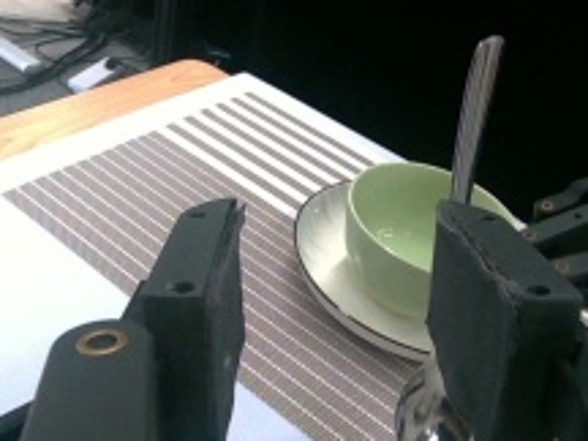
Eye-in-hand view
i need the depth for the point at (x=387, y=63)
4.6 feet
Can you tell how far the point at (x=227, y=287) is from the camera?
0.3 feet
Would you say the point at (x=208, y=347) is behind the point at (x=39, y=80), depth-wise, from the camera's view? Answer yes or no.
no
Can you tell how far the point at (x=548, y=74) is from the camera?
3.8 feet
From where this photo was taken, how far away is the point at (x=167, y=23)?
5.4 feet
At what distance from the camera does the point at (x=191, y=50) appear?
5.8 feet
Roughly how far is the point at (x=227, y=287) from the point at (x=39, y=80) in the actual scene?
6.2 feet
